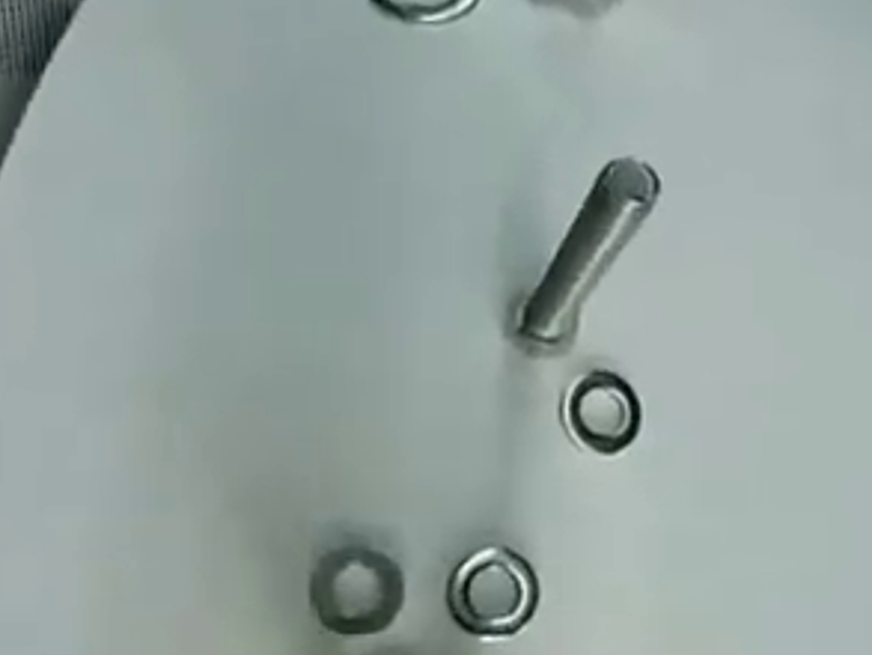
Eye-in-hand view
In terms of the image's left and right, which way does the thick silver bolt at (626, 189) go to reach the washer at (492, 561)? Return JSON.
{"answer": "left"}
With respect to the picture, does the thick silver bolt head down or up to reach the washer? Return JSON.
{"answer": "down"}
The gripper's maximum opening is 3 cm. Is the washer too wide to go between the fingers? Return JSON.
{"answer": false}
Depth relative to the camera, the washer vs the thick silver bolt: closer or farther? Return JSON.
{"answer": "farther"}
